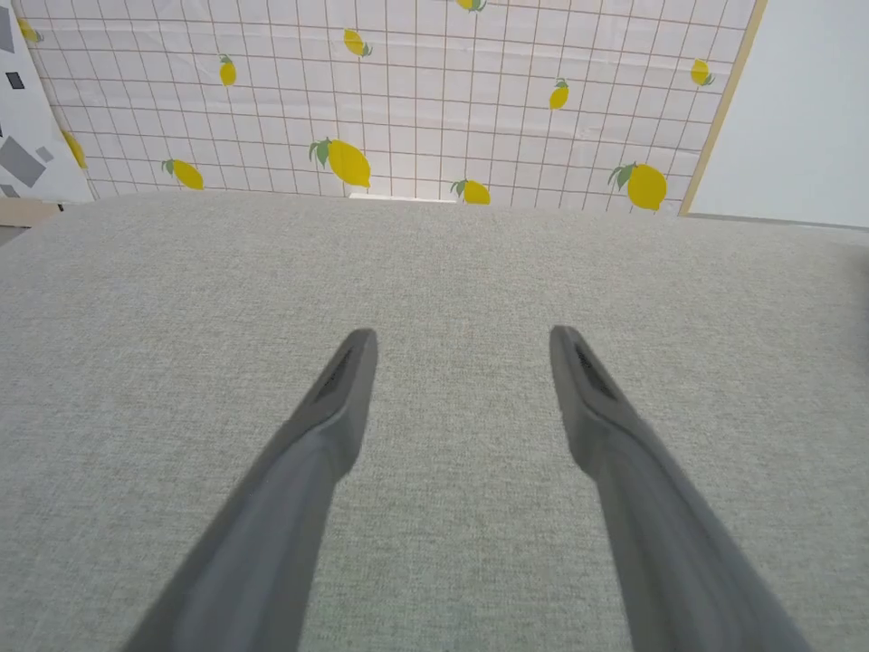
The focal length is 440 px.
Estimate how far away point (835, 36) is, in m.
0.824
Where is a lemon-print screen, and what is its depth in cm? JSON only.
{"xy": [413, 91], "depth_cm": 78.0}
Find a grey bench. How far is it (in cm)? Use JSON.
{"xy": [96, 318], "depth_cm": 24.1}
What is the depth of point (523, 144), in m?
0.826
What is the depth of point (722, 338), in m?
0.241
